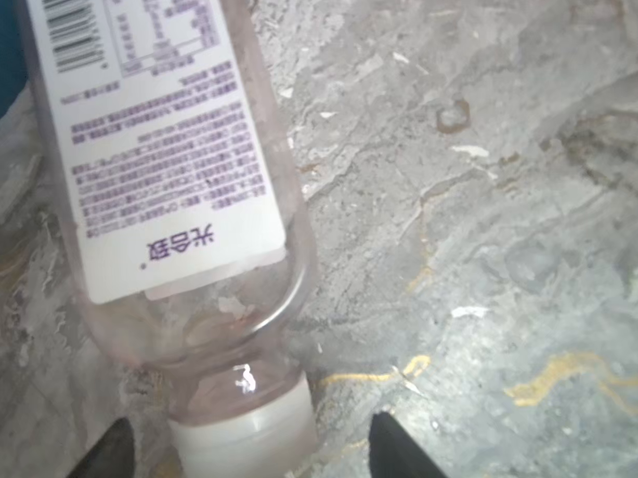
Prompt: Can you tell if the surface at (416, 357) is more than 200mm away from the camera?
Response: no

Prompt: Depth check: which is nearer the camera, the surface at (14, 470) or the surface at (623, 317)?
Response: the surface at (14, 470)

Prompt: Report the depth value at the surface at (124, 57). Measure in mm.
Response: 87mm

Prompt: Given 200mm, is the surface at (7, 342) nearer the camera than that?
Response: yes

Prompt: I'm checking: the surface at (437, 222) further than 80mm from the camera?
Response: yes

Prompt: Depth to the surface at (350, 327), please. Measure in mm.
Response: 130mm

